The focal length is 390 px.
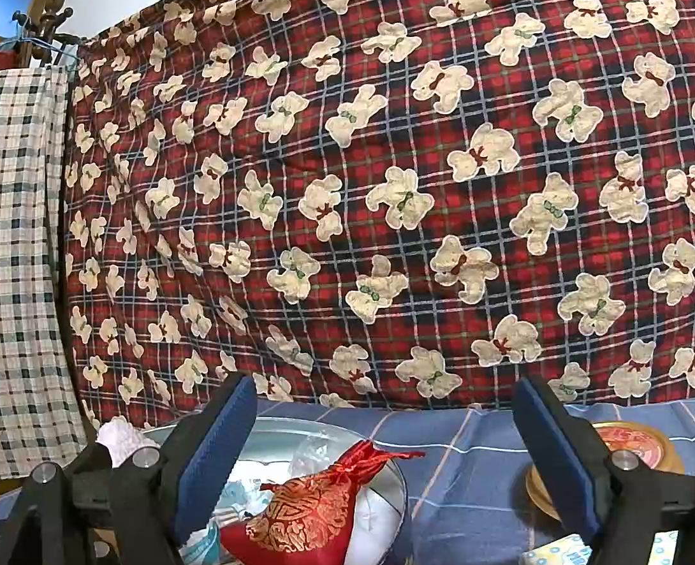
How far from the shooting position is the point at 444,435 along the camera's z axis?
0.382 m

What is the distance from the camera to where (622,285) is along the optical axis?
0.337 metres

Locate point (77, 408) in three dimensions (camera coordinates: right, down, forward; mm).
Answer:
(-625, 288, 709)

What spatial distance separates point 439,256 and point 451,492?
0.782ft

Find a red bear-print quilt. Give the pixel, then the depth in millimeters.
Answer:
(507, 152), 363 millimeters

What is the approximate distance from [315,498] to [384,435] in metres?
0.225

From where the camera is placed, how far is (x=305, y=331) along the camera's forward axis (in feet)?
1.625

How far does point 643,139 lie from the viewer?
0.988 ft

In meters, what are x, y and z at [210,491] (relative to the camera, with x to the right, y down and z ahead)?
(-0.034, 0.050, 0.080)

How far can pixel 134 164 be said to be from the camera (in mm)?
602

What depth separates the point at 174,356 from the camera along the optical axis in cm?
65.6

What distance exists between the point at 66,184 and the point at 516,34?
0.947 m

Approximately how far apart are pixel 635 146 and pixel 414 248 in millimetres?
269

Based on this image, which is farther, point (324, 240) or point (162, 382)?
point (162, 382)

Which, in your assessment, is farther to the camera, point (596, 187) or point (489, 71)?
point (489, 71)

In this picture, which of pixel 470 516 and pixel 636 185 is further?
pixel 636 185

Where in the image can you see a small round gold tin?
(637, 444)

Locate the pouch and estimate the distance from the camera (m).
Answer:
(309, 528), 0.170 m

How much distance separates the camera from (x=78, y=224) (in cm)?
73.1

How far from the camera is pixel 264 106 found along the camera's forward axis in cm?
48.5
